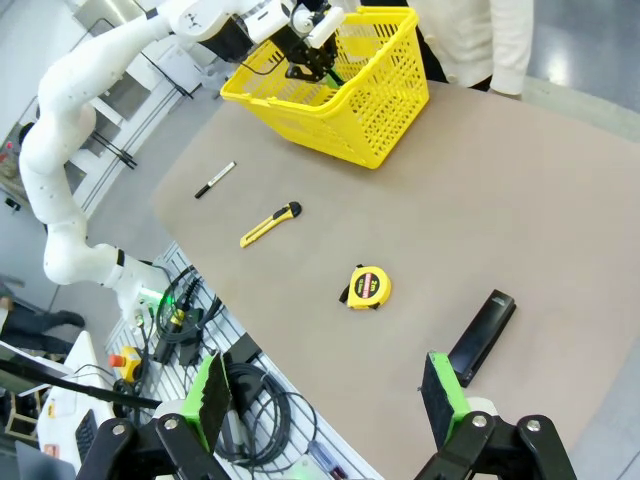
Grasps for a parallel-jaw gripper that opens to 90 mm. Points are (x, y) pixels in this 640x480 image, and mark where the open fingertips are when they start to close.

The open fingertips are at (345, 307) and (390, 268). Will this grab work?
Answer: Yes

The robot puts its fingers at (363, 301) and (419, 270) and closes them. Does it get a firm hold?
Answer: No

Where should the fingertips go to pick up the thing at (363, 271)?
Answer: [[350, 315], [391, 269]]

